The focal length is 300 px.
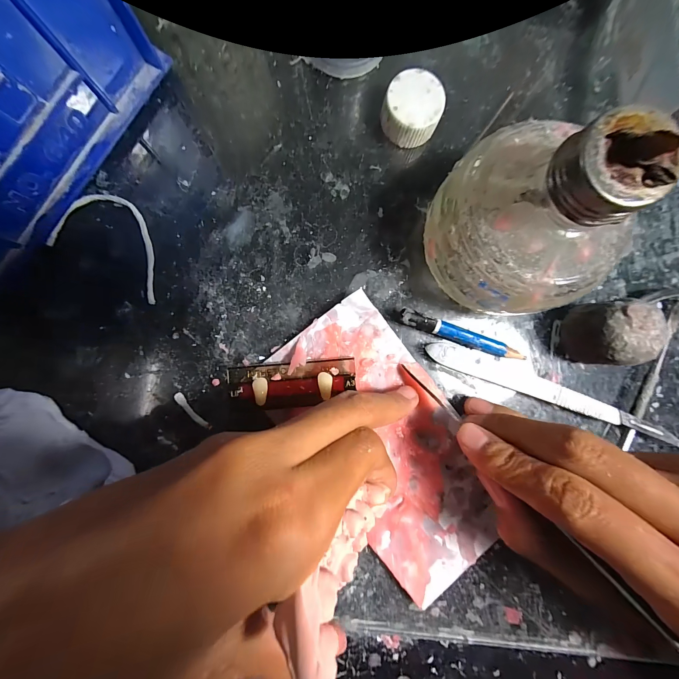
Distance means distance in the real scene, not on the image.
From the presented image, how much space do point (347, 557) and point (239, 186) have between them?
0.587 ft

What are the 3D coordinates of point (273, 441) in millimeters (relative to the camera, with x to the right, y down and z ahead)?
(-19, 29, 86)

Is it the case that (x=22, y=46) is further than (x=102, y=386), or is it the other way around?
(x=102, y=386)

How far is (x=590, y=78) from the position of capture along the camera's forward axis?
6.46 inches

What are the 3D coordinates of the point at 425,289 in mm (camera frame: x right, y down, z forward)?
(45, -26, 158)

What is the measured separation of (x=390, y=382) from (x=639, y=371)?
0.134 meters

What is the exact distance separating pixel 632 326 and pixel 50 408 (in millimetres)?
255

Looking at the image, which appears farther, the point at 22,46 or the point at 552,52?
the point at 552,52

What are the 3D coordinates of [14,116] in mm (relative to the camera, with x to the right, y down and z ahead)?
(-122, -83, 113)

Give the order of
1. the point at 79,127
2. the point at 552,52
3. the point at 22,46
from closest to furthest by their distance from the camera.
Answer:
1. the point at 22,46
2. the point at 79,127
3. the point at 552,52

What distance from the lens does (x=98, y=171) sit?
0.146 m

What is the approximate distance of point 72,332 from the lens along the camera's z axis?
0.150 meters

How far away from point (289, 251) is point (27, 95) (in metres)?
0.110

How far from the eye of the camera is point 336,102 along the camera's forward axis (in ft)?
0.509

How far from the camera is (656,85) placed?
0.134m

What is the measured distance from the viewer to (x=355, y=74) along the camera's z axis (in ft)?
0.506

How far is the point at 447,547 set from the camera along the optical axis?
0.503 ft

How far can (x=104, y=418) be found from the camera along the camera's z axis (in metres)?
0.146

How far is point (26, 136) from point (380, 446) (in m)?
0.182

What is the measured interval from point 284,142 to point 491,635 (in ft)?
0.908

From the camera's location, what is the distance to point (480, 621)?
0.511 ft

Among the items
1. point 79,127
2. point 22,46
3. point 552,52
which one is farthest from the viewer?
point 552,52
